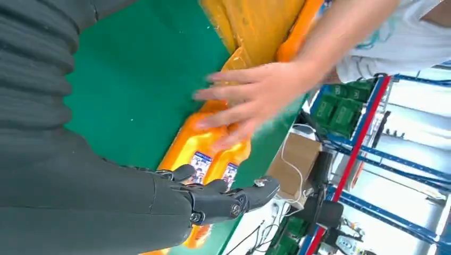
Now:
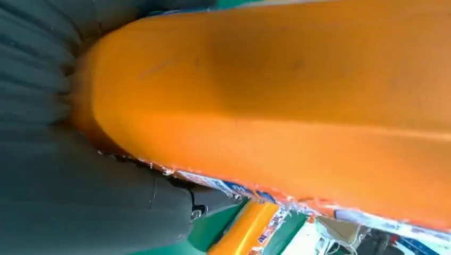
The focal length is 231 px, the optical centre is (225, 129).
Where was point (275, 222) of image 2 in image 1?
[225, 181]
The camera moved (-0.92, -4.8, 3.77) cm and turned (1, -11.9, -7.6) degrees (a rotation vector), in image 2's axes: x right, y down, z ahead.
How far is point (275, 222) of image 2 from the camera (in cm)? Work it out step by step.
Match in image 1: (225, 181)
Lens distortion: small
With the camera's turn undone = (225, 181) rotated by (-1, 11.9, 7.6) degrees = (266, 189)
Disparity in y = 189 - 222 = -33 px
Pixels from centre = 189 - 129 = 60 px
Depth = (focal length * move down - pixels from centre * move ahead) / disparity = (231 * (-4.8) - 60 * 3.77) / (-33) = (-1108.8 - 226.2) / (-33) = -1335 / (-33) = 40.5 cm
